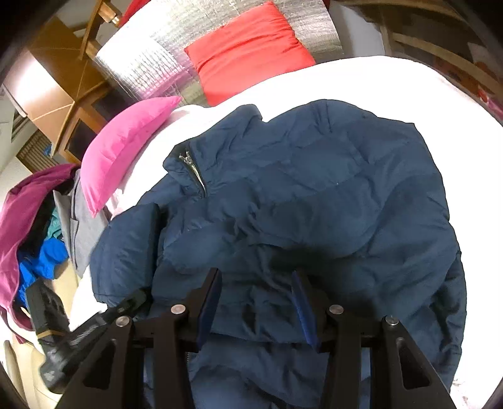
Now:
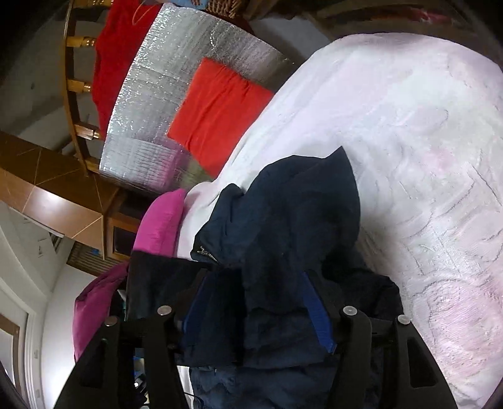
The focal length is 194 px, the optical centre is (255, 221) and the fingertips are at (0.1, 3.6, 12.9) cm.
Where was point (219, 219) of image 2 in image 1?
[228, 129]
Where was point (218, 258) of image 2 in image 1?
[203, 172]
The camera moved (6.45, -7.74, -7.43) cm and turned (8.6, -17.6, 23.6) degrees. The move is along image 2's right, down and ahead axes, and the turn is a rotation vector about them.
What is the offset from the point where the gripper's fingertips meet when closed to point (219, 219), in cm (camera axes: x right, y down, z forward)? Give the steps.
Same point in image 1: (228, 129)
Lens distortion: too large to triangulate
Depth by eye ≈ 33.2 cm
Right of the camera = (x - centre x) · depth / focal length = (219 - 255) · 33.2 / 194 = -6.2 cm
Down from the camera = (y - centre y) · depth / focal length = (219 - 221) · 33.2 / 194 = -0.3 cm
From the fingertips = (right, down, depth) - fingertips = (-6.2, -0.3, 33.2) - (0.1, 3.6, 12.9) = (-6.3, -3.9, 20.3) cm
Between the fingers? no
